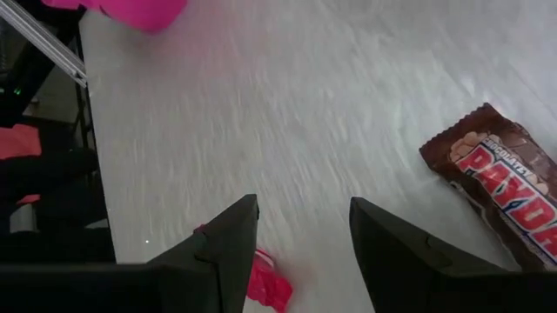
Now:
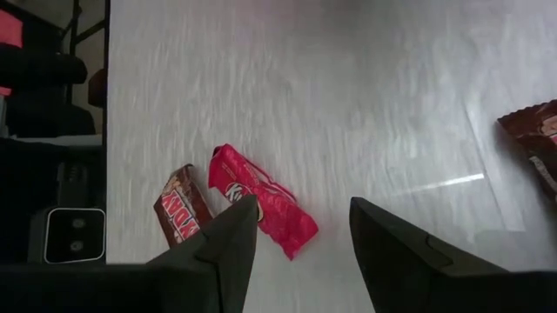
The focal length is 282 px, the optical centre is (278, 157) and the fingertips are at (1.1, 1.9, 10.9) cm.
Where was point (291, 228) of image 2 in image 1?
[271, 290]
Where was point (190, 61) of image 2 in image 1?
[161, 151]
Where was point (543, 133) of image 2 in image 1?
[451, 159]
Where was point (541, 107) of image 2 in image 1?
[449, 132]
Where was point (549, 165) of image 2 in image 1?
[467, 187]
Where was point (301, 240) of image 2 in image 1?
[283, 300]
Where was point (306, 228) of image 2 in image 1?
[282, 289]
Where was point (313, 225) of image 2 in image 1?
[287, 286]
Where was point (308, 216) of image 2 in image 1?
[282, 279]
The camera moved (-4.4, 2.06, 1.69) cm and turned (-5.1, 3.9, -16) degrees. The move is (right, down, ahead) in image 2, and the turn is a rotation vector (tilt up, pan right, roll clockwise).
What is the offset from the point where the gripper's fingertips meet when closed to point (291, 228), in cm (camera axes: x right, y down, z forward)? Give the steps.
In image 1: (271, 290)
Lens distortion: small
With the camera's turn undone = (271, 290) rotated by (5.1, -3.9, 16) degrees = (221, 252)
Parallax in x = 221 - 291 = -70 px
Pixels from centre = 221 - 278 = -57 px
Depth = (focal length · move right - pixels from centre · move ahead) / parallax = (282 · (-4.4) - (-57) · 1.69) / (-70) = (-1240.8 - (-96.33)) / (-70) = -1144.47 / (-70) = 16.3 cm
Right of the camera = (x - centre x) · depth / focal length = (291 - 278) · 16.3 / 282 = 0.8 cm
Down from the camera = (y - centre y) · depth / focal length = (228 - 157) · 16.3 / 282 = 4.1 cm
Offset = (right, down, depth) - fingertips = (0.8, 4.1, 16.3) - (1.1, 1.9, 10.9) = (-0.3, 2.2, 5.4) cm
Between the fingers? no
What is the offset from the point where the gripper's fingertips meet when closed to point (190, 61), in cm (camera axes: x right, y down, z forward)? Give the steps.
In image 1: (161, 151)
Lens distortion: small
With the camera's turn undone = (161, 151) rotated by (5.1, -3.9, 16) degrees = (147, 89)
Parallax in x = 147 - 190 = -43 px
Pixels from centre = 147 - 278 = -131 px
Depth = (focal length · move right - pixels from centre · move ahead) / parallax = (282 · (-4.4) - (-131) · 1.69) / (-43) = (-1240.8 - (-221.39)) / (-43) = -1019.41 / (-43) = 23.7 cm
Right of the camera = (x - centre x) · depth / focal length = (190 - 278) · 23.7 / 282 = -7.4 cm
Down from the camera = (y - centre y) · depth / focal length = (61 - 157) · 23.7 / 282 = -8.1 cm
Offset = (right, down, depth) - fingertips = (-7.4, -8.1, 23.7) - (1.1, 1.9, 10.9) = (-8.5, -10.0, 12.8) cm
Between the fingers? no
